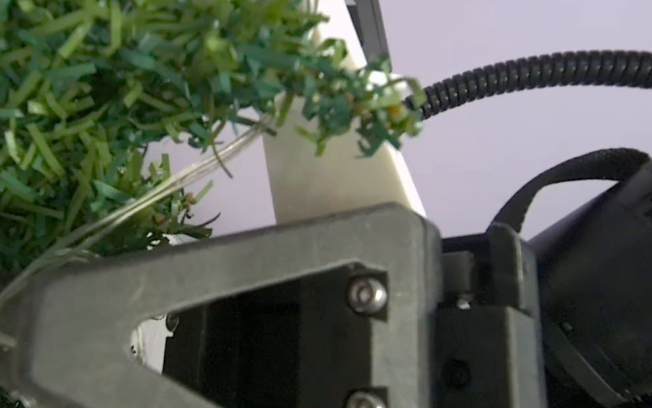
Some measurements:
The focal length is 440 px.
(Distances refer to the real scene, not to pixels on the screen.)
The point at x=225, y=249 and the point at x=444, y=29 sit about 54.2 centimeters from each other.
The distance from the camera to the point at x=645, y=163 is 18.1 centimeters.
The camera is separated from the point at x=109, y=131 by 9.1 centimeters.
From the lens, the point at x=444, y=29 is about 57.3 centimeters away.
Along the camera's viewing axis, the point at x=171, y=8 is 7.9 centimeters out.
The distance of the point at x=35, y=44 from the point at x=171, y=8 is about 2.6 centimeters.
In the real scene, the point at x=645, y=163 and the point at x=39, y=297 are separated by 19.1 centimeters, point to point.
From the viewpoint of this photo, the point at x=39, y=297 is 6.2 centimeters away.
